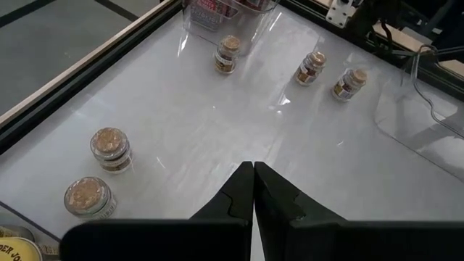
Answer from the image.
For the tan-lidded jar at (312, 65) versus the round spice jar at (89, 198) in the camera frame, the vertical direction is up.
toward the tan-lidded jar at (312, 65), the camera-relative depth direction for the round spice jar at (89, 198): farther
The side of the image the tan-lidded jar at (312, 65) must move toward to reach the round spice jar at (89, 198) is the left.
